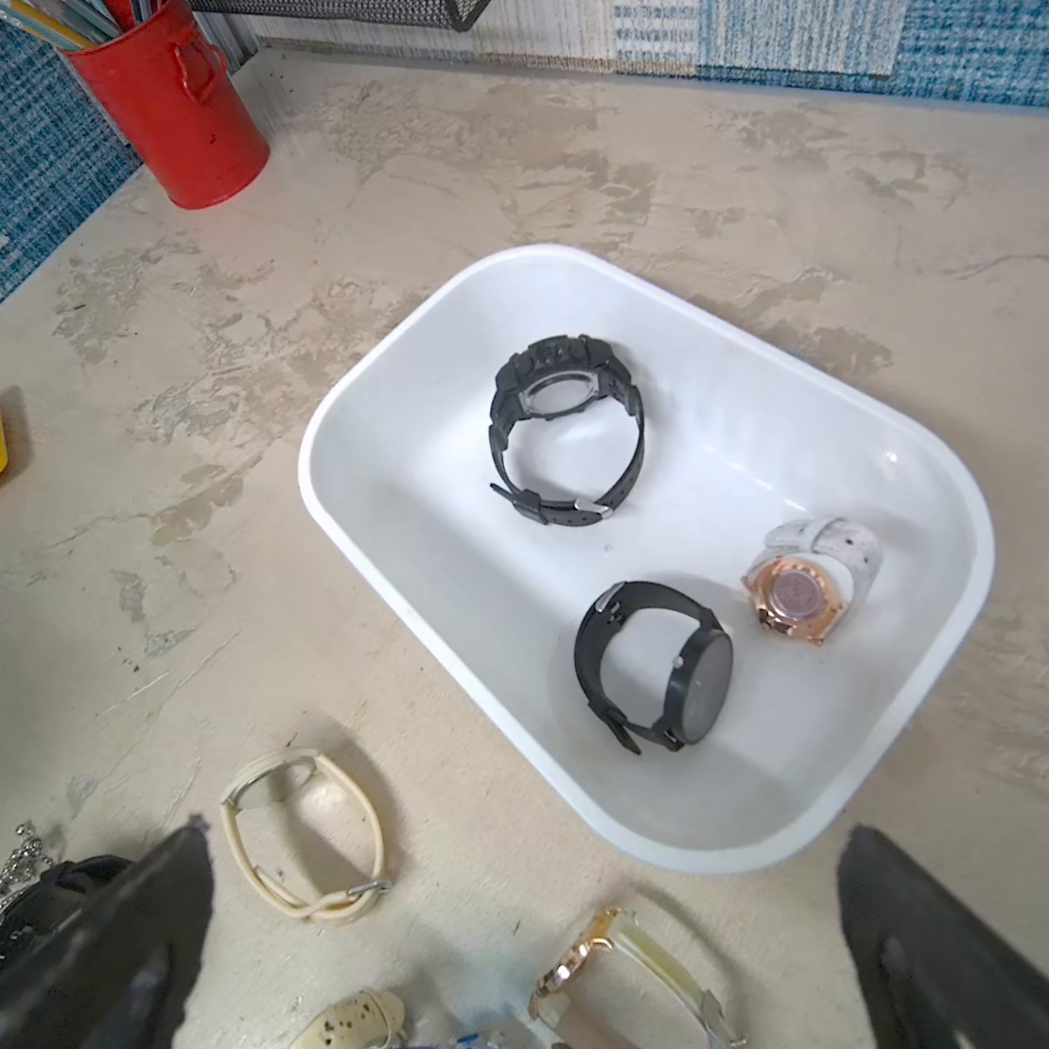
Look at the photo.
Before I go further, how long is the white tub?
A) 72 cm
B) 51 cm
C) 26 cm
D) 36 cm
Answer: C
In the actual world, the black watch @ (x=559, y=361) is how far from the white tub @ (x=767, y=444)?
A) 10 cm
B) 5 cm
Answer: A
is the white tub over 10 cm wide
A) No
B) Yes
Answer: B
